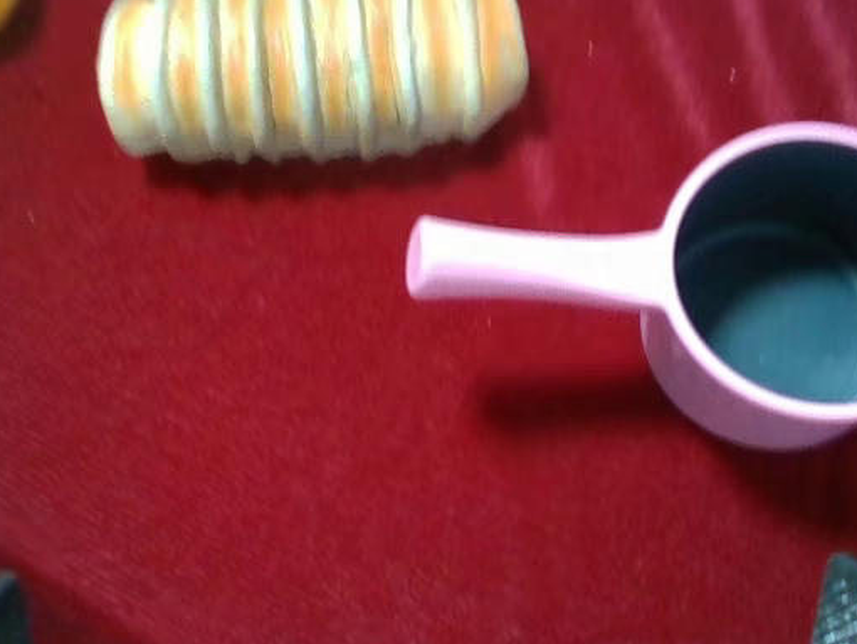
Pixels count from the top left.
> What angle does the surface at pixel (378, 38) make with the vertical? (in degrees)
81 deg
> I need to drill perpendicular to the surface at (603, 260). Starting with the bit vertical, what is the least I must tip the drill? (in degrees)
13 deg
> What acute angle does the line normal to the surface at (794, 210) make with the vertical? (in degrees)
83 deg
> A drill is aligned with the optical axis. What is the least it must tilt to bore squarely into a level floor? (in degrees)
18 deg
